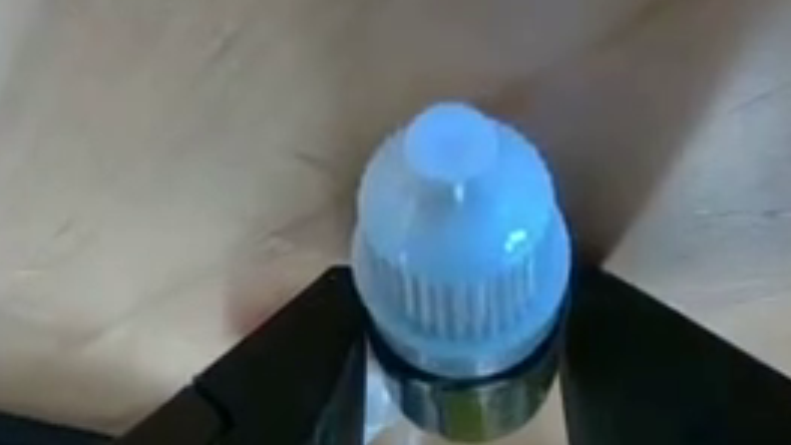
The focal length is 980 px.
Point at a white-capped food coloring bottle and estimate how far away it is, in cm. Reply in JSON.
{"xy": [455, 263], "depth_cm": 8.1}
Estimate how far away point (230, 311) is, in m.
0.128
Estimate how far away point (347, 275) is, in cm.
9.9
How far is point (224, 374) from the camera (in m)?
0.076
